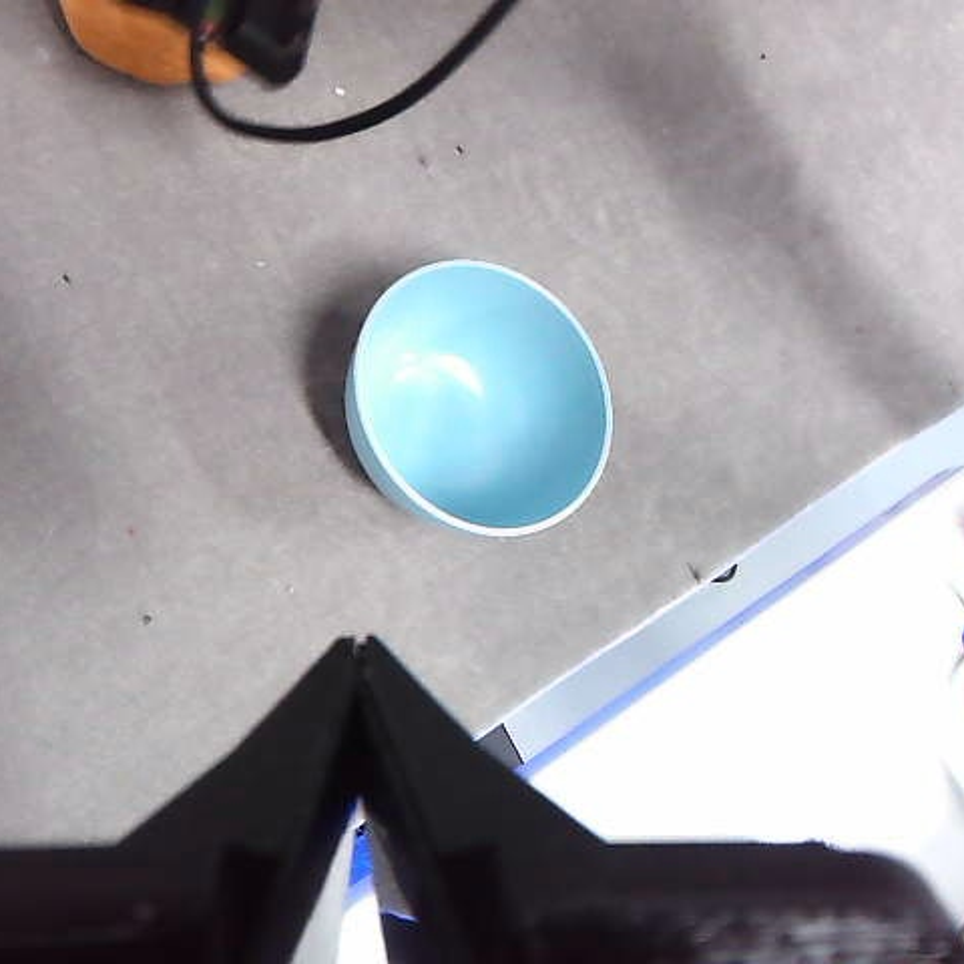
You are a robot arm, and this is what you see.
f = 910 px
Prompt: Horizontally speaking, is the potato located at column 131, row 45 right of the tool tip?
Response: Nope.

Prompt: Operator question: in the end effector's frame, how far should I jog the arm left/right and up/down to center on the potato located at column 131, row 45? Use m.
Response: Go 0.096 m left and 0.109 m up.

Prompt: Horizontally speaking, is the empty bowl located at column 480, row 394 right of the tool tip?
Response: Yep.

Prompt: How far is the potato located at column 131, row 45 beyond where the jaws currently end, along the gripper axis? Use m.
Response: I'd say 0.321 m.

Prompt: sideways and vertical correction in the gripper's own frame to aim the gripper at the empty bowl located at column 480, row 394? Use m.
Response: You'd move 0.058 m right and 0.040 m down.

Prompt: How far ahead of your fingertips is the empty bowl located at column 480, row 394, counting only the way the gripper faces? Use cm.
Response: About 31.2 cm, forward only.

